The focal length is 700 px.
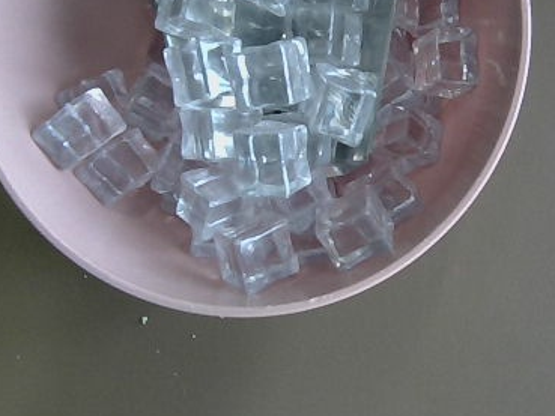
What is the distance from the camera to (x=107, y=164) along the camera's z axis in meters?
0.290

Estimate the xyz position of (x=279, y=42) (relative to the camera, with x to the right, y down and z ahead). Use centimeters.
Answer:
(0.1, -5.7, 23.9)

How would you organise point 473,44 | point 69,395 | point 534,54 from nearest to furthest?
point 473,44
point 534,54
point 69,395

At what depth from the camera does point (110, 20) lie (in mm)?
317

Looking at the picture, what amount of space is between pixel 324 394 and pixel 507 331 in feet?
0.306

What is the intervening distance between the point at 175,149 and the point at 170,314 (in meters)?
0.098

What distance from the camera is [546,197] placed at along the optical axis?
0.322 meters

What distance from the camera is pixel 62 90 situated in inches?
11.75

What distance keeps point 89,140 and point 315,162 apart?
9.2 cm

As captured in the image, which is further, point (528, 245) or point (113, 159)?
point (528, 245)

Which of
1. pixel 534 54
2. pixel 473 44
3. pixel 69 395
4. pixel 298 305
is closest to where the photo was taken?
pixel 298 305

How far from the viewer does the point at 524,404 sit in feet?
1.066

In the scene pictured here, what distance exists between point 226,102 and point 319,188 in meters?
0.048

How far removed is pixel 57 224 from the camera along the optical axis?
259 mm

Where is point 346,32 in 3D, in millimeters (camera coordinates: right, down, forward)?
(25, -64, 250)

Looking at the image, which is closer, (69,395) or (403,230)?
(403,230)

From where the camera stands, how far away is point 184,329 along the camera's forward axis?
347mm

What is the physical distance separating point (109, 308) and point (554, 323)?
8.48 inches

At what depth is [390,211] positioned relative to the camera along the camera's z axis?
10.68 inches

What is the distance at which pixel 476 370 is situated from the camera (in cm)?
32.8

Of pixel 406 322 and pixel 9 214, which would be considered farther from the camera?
pixel 9 214

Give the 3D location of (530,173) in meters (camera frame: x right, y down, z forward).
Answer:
(0.121, -0.016, 0.323)

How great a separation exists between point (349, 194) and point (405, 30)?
76 mm
